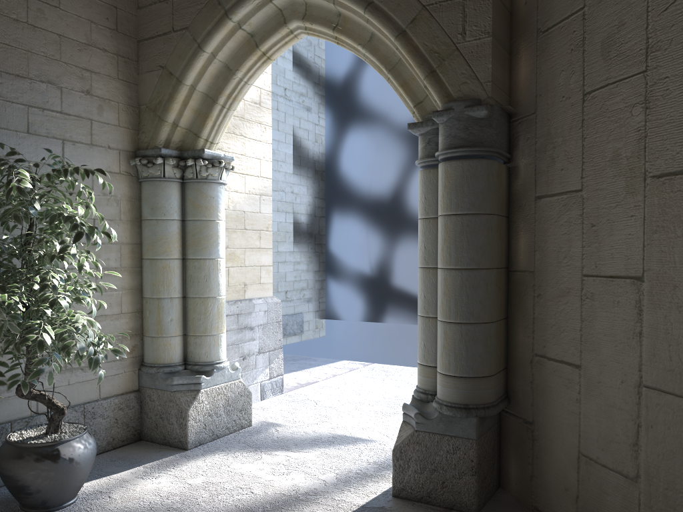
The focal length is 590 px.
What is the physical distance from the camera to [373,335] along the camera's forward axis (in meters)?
9.68

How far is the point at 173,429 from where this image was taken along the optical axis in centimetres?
342

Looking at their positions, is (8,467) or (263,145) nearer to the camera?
(8,467)

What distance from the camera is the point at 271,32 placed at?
3.19 meters

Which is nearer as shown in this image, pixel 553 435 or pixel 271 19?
pixel 553 435

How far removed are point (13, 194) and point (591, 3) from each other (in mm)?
2311

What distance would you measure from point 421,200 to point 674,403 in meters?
1.41

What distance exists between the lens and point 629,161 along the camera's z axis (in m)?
1.99

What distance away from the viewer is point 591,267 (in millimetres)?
2177

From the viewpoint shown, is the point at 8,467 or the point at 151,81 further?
the point at 151,81

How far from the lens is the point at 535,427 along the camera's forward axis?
8.33 ft

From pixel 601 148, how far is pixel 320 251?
3201 mm

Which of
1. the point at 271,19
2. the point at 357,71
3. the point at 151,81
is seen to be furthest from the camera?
the point at 357,71

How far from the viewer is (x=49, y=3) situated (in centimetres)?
301

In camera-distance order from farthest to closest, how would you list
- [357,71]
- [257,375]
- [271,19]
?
[357,71], [257,375], [271,19]

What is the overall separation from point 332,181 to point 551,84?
9.15 ft

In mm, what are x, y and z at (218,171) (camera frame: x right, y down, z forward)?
(-735, -672, 3528)

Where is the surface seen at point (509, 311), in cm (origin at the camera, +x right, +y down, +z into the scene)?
(78, 13, 273)

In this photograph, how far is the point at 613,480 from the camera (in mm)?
2082

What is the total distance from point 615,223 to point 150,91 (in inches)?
105

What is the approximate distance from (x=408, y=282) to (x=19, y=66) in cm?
298

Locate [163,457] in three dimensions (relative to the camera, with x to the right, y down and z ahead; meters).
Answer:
(-0.98, 0.96, 3.26)

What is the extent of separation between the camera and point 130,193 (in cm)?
348
